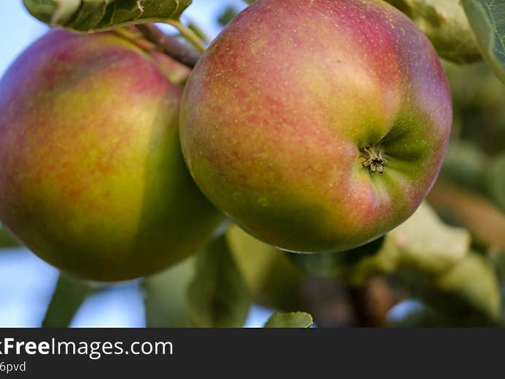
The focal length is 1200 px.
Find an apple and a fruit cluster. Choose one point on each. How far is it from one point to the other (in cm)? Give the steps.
Apple: pixel (316, 119), depth ~ 32.9 cm
Fruit cluster: pixel (221, 138), depth ~ 33.7 cm
Gap in the image plane ~ 2.7 cm
Depth gap = 33.7 - 32.9 = 0.8 cm
Total distance = sqrt(gap in the image plane**2 + depth gap**2) = sqrt(2.7**2 + 0.8**2) = 2.8 cm
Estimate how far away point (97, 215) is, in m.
0.38
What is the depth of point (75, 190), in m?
0.38
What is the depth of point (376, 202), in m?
0.34
